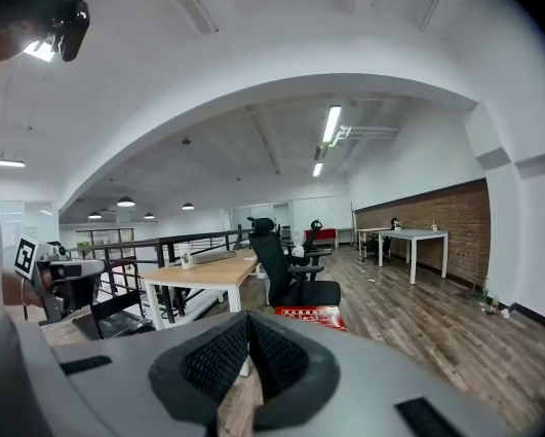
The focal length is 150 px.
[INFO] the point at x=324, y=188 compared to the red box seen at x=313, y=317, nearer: The red box seen at x=313, y=317
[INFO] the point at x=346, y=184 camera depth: 19.6 feet
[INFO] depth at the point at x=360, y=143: 12.7 feet
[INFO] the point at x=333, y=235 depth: 19.4 feet
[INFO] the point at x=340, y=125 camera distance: 9.8 feet
